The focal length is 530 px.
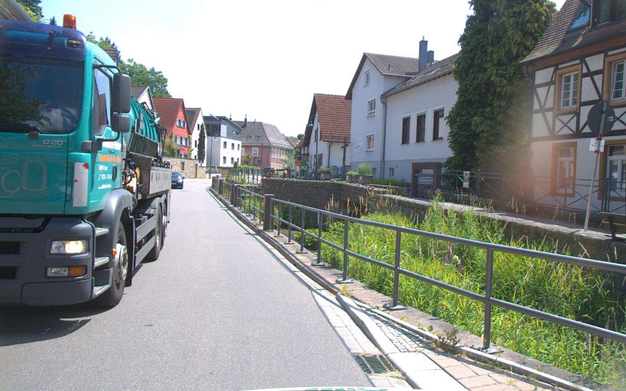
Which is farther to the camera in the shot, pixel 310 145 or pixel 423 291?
pixel 310 145

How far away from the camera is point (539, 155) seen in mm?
20858

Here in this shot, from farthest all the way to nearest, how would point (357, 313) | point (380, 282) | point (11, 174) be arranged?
point (380, 282) → point (357, 313) → point (11, 174)

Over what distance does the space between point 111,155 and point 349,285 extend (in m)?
3.67

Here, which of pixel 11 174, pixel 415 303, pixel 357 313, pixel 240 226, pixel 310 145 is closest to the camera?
pixel 11 174

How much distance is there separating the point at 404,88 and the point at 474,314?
30152mm

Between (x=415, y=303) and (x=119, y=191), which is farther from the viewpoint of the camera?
(x=415, y=303)

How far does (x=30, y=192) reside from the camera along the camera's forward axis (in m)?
5.41

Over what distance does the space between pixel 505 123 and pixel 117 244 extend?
2197cm

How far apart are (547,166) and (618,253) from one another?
12.3 m

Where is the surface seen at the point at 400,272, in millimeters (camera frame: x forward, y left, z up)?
(6693, -1044, -974)

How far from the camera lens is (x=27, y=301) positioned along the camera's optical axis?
561cm

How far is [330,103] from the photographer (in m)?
58.0

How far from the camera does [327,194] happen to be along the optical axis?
24.0 m

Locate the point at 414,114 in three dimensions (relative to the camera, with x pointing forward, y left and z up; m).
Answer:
(34.94, -6.37, 4.95)

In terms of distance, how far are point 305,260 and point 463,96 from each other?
18.0 meters

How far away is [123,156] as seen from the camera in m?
6.84

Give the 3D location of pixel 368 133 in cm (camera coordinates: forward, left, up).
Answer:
(4300, -415, 463)

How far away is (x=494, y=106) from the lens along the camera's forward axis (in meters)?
24.6

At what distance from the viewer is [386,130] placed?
3999cm

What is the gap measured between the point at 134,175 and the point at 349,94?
41732mm

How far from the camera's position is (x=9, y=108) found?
690cm

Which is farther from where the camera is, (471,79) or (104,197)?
(471,79)
